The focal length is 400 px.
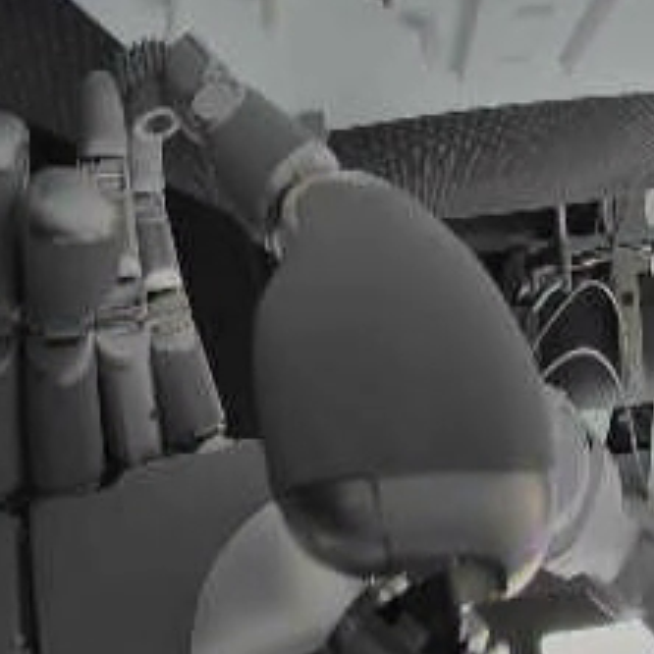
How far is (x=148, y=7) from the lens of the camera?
0.420 ft

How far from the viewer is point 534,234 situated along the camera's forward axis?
4.355ft

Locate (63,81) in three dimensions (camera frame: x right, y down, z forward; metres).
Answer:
(-0.146, -0.108, 0.168)

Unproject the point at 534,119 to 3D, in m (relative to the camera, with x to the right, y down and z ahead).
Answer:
(0.173, -0.121, 0.283)

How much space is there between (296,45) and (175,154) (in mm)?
175

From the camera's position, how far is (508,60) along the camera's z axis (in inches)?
7.41

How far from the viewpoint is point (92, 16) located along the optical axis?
0.12 meters

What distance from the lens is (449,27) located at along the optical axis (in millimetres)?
164

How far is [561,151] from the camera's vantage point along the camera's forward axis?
358 mm

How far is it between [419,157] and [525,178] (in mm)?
182

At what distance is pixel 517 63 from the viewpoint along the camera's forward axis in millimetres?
192

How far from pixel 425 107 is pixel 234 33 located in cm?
14.6

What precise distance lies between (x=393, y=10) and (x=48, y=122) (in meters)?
0.23

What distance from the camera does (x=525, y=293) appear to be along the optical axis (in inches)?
57.36

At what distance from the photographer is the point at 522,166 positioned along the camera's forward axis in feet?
1.32

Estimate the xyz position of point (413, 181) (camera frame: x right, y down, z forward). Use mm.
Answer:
(101, -126, 432)
